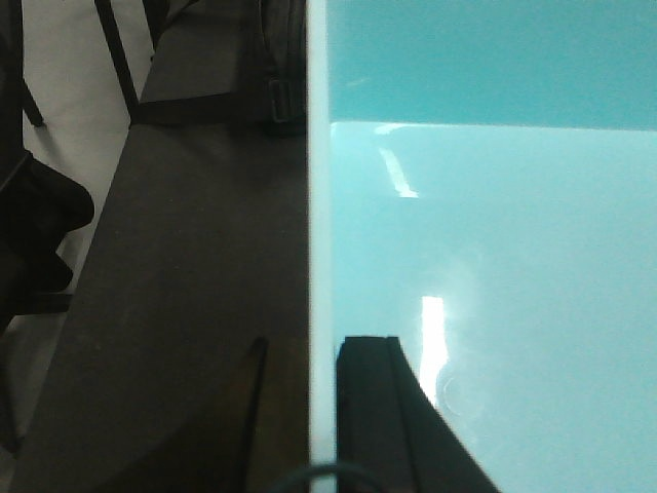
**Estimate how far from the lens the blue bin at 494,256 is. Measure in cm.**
20.0cm

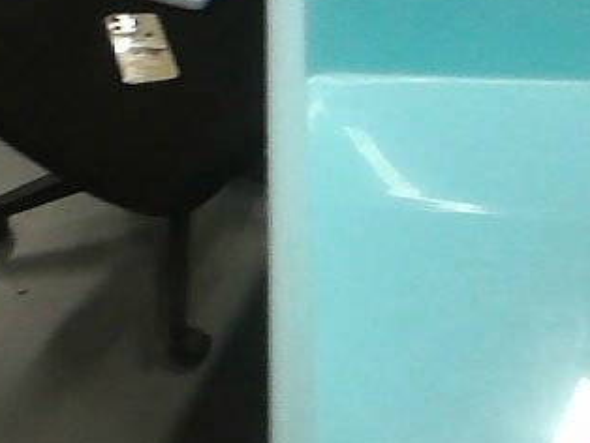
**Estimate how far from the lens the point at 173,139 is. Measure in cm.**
110.5cm

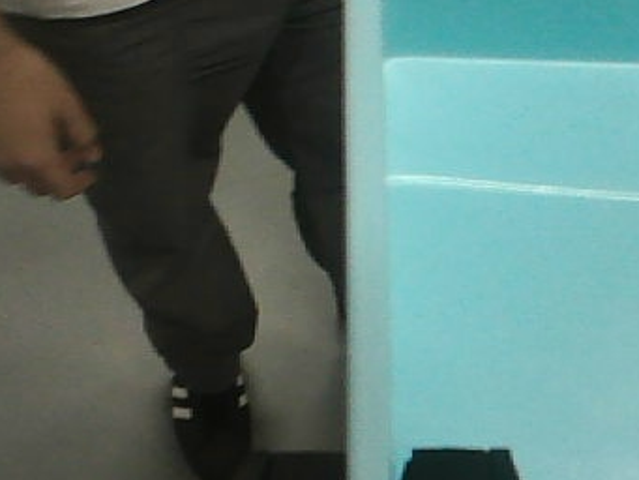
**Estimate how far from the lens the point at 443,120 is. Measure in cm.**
24.2cm

